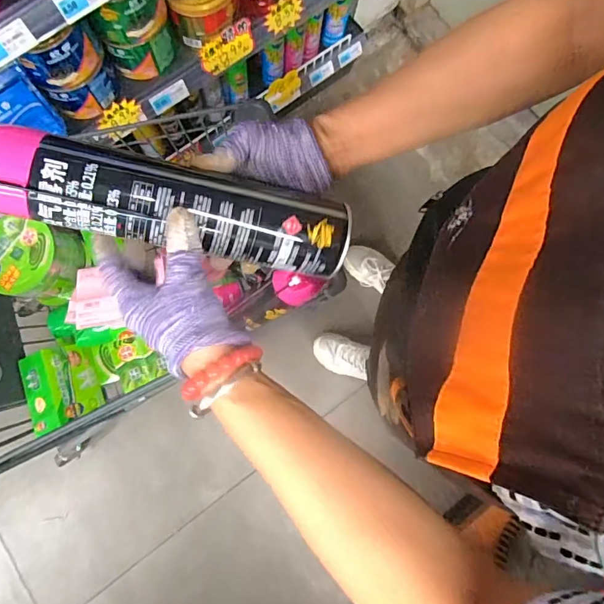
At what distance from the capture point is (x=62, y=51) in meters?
0.637

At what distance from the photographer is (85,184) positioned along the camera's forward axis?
286mm

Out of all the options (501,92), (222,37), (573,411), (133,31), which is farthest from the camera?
(222,37)

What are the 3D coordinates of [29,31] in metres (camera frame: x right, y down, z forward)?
(-0.368, -0.365, 0.529)

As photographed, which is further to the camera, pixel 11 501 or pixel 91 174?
pixel 11 501

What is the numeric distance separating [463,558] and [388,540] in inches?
2.16

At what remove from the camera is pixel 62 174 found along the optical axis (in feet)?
0.921

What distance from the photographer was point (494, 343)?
0.743 ft

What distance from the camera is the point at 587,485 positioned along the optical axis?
0.183 metres

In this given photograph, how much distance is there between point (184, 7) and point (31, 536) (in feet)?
4.412

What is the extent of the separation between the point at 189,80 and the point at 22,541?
4.129 feet

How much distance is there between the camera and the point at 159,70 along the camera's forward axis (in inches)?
32.35

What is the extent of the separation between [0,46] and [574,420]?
0.726m

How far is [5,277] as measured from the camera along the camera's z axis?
2.221 ft

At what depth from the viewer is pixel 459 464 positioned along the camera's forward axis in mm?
239

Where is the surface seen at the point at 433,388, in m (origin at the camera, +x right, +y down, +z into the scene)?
(0.128, 0.083, 0.475)

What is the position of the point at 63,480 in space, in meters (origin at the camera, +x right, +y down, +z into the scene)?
(-0.643, 0.473, 1.194)

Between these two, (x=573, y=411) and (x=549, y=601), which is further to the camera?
(x=549, y=601)

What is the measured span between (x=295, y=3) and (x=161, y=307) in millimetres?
845

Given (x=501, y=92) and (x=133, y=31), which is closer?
(x=501, y=92)

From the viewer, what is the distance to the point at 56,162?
278mm

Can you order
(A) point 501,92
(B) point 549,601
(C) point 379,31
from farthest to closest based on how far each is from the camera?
(C) point 379,31 → (A) point 501,92 → (B) point 549,601

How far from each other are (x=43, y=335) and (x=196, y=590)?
784mm
